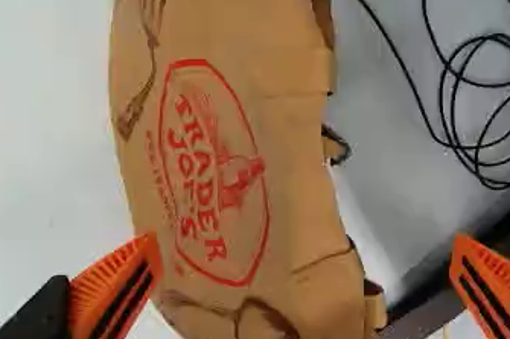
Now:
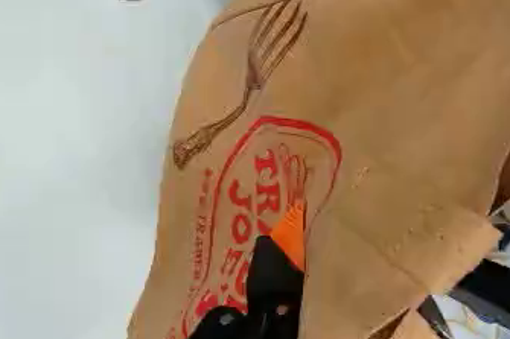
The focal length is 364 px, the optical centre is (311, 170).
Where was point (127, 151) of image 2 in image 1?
[89, 160]
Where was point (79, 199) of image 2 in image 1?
[25, 231]
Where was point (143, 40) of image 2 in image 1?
out of view
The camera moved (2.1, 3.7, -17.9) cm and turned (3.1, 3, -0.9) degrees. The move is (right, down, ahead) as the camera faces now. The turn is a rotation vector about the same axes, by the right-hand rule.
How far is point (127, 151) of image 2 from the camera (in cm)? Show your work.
Match in image 1: (89, 160)
Lens distortion: small
With the camera's turn undone = (89, 160) rotated by (-3.1, -3, 0.9) degrees = (62, 176)
Parallax in x = 62 - 127 = -65 px
Pixels from centre = 62 - 311 = -249 px
Depth = (focal length * move right - pixels from centre * move ahead) / parallax = (364 * 2.1 - (-249) * (-17.9)) / (-65) = (764.4 - 4457.1) / (-65) = -3692.7 / (-65) = 56.8 cm
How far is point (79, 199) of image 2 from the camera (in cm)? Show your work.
Match in image 1: (25, 231)
Lens distortion: small
With the camera's turn undone = (25, 231) rotated by (-3.1, -3, 0.9) degrees = (-12, 250)
Parallax in x = -12 - 79 = -91 px
Pixels from centre = -12 - 311 = -323 px
Depth = (focal length * move right - pixels from centre * move ahead) / parallax = (364 * 2.1 - (-323) * (-17.9)) / (-91) = (764.4 - 5781.7) / (-91) = -5017.3 / (-91) = 55.1 cm
